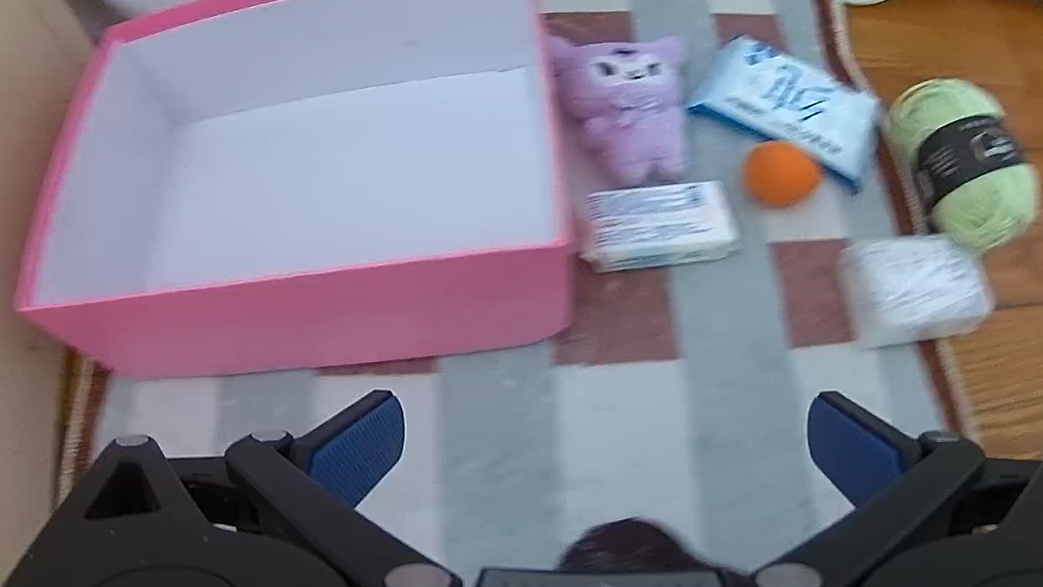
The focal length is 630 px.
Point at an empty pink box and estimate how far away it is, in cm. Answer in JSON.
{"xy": [128, 311], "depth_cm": 23.1}
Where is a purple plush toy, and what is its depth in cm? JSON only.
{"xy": [623, 108], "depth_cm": 37.4}
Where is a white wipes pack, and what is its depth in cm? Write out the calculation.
Position in the image: (657, 224)
Edges: (654, 186), (662, 266)
Apparent size = √((662 − 654)² + (266 − 186)²) = 80 px
Physical size ≈ 4.6 cm
Depth = focal length × physical size / apparent size = 630 × 4.6 / 80 = 36.2 cm
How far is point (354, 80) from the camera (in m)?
0.403
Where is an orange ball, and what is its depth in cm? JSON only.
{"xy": [779, 175], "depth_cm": 36.5}
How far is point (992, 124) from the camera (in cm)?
34.8
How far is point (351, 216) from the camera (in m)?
0.366
